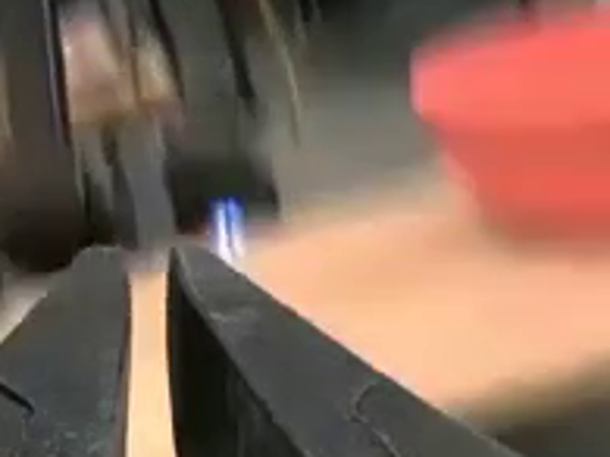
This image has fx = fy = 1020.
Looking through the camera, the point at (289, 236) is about 46.0cm away.
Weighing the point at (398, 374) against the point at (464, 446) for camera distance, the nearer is the point at (464, 446).
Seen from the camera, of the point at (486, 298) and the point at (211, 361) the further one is the point at (486, 298).
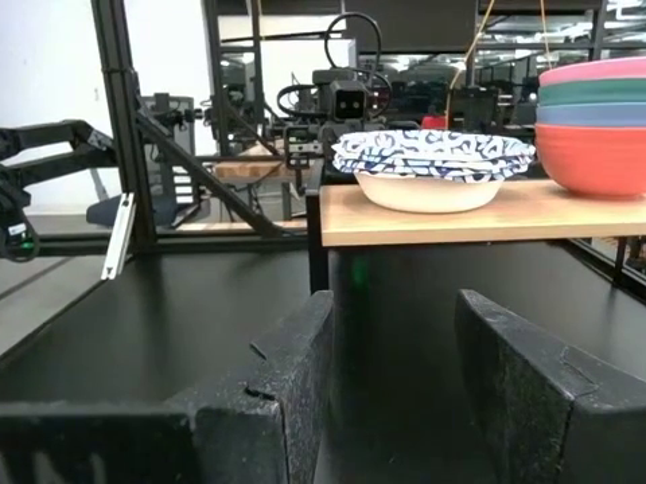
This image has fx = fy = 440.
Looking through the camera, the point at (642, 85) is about 33.4cm away.
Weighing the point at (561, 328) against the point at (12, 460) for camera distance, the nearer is the point at (12, 460).
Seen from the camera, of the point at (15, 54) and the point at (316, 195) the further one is the point at (15, 54).
